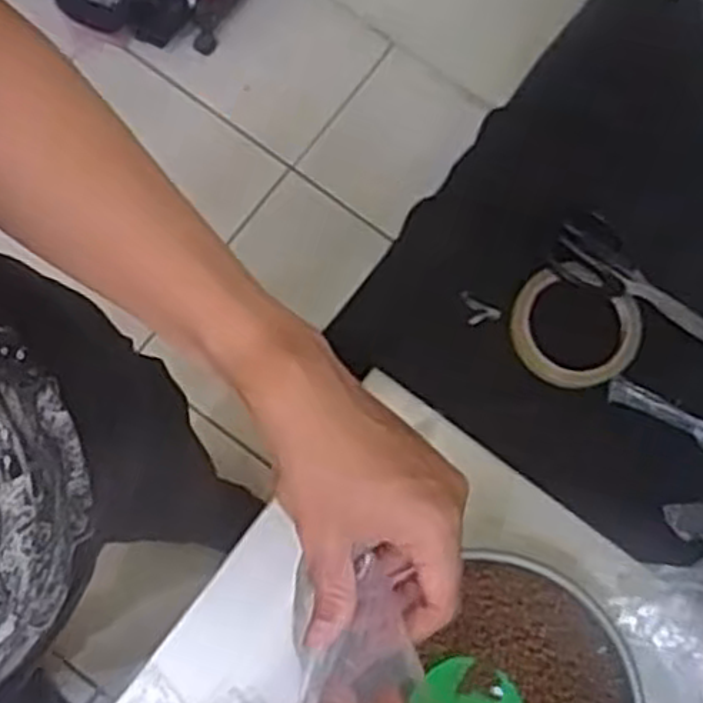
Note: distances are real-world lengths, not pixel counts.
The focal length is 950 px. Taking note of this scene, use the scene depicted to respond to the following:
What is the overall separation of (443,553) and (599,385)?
1.128 feet

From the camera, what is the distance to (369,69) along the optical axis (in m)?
1.484

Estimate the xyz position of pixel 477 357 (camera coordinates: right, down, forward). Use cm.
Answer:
(9.6, 0.5, 72.8)

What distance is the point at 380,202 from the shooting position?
1.470m

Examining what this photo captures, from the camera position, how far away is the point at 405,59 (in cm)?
151.7

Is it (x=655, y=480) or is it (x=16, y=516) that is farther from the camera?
(x=655, y=480)

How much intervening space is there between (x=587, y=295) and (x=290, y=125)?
859 mm

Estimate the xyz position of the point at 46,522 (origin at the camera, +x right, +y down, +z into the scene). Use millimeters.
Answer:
(-141, 79, 429)

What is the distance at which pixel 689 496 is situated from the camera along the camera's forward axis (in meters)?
0.712

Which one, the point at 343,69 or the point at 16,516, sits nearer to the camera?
the point at 16,516

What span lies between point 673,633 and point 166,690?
0.367 m

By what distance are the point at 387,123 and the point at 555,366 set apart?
2.757ft

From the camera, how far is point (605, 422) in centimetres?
72.2

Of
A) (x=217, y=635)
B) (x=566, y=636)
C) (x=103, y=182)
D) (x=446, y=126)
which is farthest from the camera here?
(x=446, y=126)

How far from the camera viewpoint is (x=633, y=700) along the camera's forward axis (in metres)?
0.599

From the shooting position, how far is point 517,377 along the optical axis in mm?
726

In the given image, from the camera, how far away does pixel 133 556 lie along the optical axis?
136.3 cm

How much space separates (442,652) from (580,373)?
0.775 ft

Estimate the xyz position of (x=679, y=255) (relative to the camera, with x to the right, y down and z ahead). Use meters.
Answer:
(0.249, -0.073, 0.735)

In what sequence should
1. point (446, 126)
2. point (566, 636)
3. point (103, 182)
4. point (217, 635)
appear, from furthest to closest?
point (446, 126) > point (217, 635) > point (566, 636) > point (103, 182)

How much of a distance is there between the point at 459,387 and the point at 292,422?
12.65 inches

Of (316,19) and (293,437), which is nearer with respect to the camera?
(293,437)

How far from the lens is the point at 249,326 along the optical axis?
41.7cm
